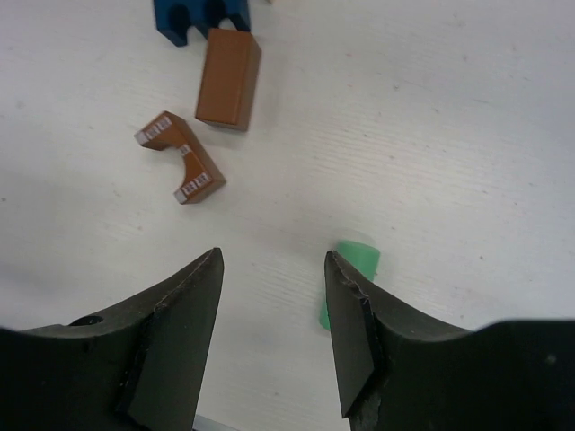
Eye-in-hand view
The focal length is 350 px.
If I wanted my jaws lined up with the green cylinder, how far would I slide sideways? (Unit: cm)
right by 5.4 cm
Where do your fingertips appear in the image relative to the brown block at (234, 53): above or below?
below
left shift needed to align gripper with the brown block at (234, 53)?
yes
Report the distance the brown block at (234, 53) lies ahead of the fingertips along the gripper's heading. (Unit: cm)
14.5 cm
